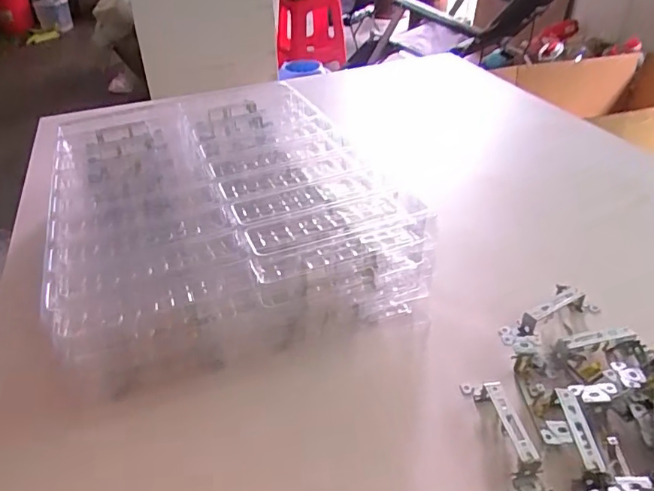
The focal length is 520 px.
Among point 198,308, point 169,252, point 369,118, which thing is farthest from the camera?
point 369,118

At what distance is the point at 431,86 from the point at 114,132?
32.42 inches

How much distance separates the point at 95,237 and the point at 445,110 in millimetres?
985

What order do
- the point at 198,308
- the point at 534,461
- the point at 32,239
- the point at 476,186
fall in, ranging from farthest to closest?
the point at 476,186 → the point at 32,239 → the point at 198,308 → the point at 534,461

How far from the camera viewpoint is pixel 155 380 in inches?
17.68

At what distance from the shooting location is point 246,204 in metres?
0.54

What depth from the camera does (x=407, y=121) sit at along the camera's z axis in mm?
1285

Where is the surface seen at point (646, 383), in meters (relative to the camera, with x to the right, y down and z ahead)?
(0.249, 0.108, 0.434)

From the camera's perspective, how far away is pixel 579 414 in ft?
1.37

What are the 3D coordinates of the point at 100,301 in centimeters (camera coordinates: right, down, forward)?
(-19.3, 4.7, 42.2)

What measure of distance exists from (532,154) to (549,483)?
689mm

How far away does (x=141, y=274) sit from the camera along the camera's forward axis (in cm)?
46.3

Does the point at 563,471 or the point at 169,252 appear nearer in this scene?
the point at 563,471

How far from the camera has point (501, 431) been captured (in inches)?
16.90

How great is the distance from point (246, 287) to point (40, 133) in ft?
2.34

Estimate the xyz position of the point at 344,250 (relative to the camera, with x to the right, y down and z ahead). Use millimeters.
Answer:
(15, 4, 476)

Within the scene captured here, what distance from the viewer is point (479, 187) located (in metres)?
1.08

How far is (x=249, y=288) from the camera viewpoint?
0.44m

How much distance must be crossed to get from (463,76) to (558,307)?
2.910 feet

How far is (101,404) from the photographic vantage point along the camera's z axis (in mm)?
450

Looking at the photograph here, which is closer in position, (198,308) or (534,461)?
(534,461)

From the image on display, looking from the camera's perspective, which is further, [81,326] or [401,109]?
[401,109]

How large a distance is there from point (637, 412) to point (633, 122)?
1808 millimetres
